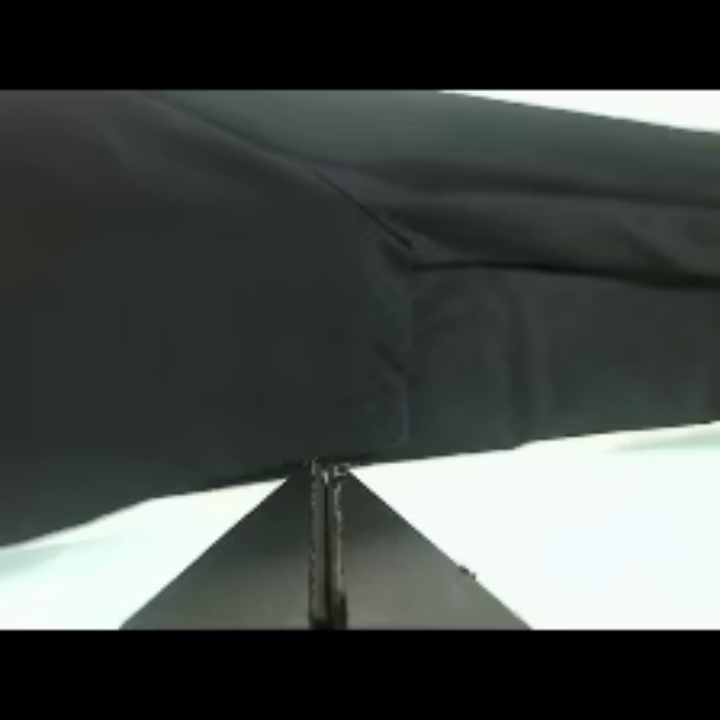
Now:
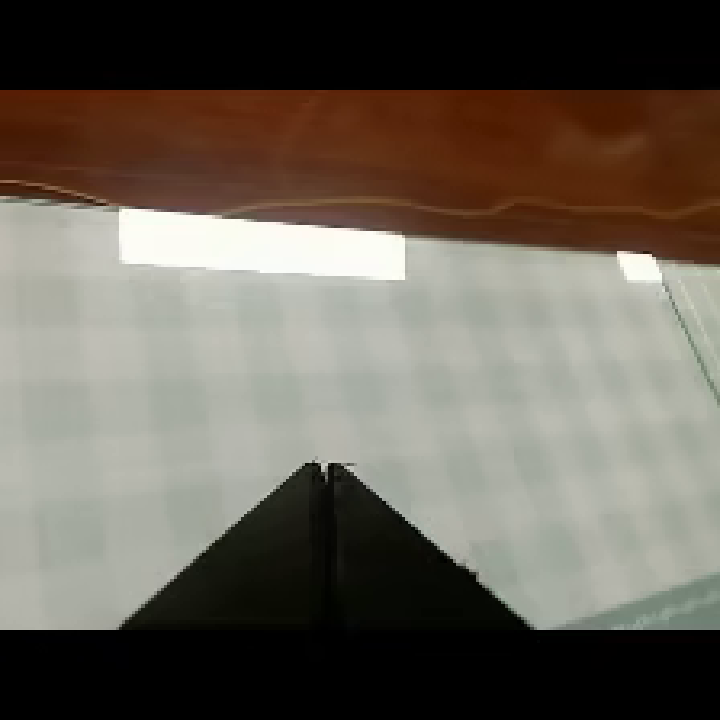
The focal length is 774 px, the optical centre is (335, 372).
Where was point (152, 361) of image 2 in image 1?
out of view
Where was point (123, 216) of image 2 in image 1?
out of view
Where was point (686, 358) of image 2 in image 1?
out of view
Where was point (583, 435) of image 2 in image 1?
out of view
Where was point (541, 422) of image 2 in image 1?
out of view
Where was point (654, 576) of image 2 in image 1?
out of view
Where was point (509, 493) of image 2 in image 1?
out of view
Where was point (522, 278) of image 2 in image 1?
out of view
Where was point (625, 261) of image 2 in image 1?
out of view
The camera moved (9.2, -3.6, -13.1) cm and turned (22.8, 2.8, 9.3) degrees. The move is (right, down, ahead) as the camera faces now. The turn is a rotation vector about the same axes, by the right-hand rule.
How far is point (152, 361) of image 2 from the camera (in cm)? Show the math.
In image 1: out of view, so can't triangulate
Estimated depth ≈ 51.1 cm
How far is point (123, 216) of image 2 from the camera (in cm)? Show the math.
In image 1: out of view, so can't triangulate
Estimated depth ≈ 54.5 cm
